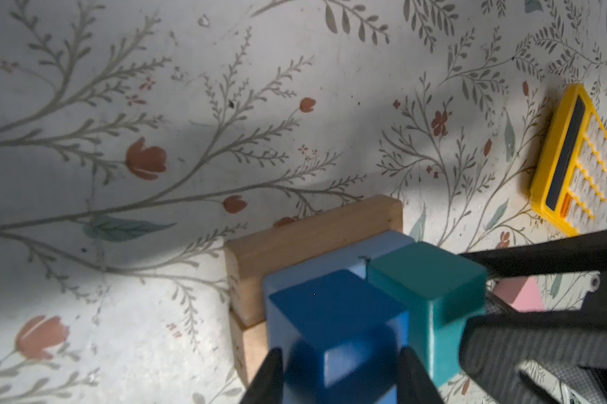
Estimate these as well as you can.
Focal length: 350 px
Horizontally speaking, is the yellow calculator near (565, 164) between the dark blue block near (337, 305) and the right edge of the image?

yes

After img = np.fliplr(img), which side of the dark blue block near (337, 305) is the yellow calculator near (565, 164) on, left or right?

left

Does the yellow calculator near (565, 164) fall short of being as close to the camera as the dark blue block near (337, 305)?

yes

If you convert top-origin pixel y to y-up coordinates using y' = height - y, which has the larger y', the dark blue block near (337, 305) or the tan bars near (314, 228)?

the tan bars

